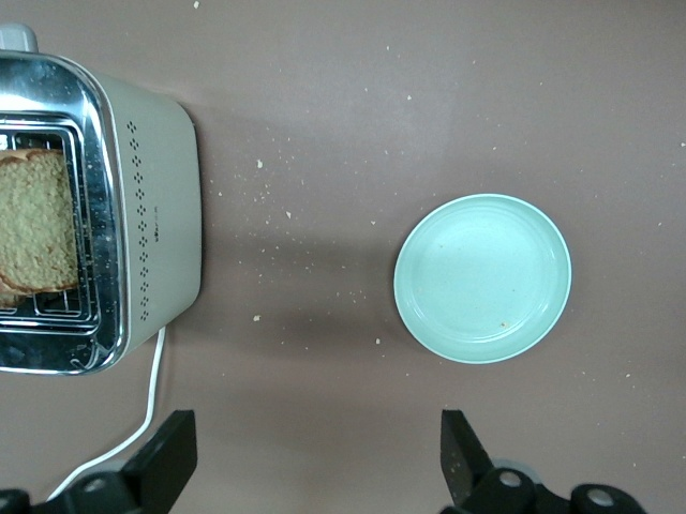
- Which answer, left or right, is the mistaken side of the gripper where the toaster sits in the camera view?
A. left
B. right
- B
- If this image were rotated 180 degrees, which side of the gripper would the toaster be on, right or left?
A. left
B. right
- B
